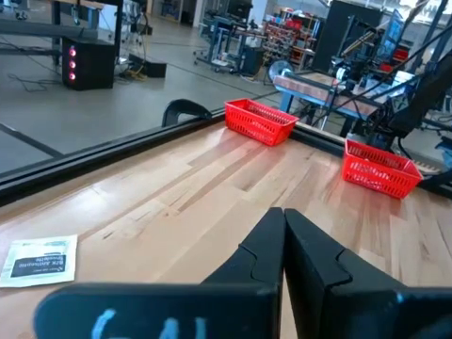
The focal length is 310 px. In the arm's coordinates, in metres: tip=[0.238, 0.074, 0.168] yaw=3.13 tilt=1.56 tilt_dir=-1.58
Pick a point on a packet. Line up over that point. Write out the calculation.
Packet: pixel (40, 259)
Spot straight below the gripper: below the picture
Offset right in the picture ≈ -0.171 m
Offset up in the picture ≈ 0.127 m
Picture right, in the arm's axes = (cos(yaw), sin(yaw)) = (cos(3.13), sin(3.13)) = (-1.000, 0.012)
Picture up, in the arm's axes = (-sin(yaw), cos(yaw)) = (-0.012, -1.000)
Move = offset right × picture right + offset up × picture up = -0.171 × (-1.000, 0.012) + 0.127 × (-0.012, -1.000) = (0.169, -0.129) m
Goal = tip + move = (0.238, 0.074) + (0.169, -0.129) = (0.407, -0.055) m
Length of the move = √(0.169² + (-0.129)²) = 0.213 m
Lined up before moving (within 0.02 m)? 0.213 ≥ 0.02, so no
